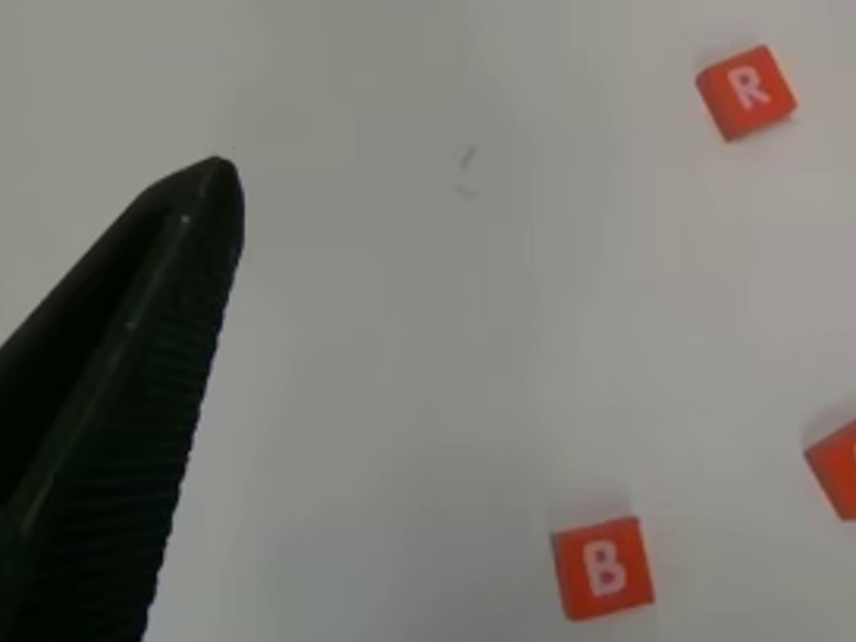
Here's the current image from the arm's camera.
<question>How wide is the block located at (600,552) from the gripper's point of view?
A. 3.2 centimeters B. 6.3 centimeters</question>
<answer>A</answer>
<question>Camera-to-block located at (600,552) range?
A. 35.0 centimeters B. 65.3 centimeters</question>
<answer>A</answer>
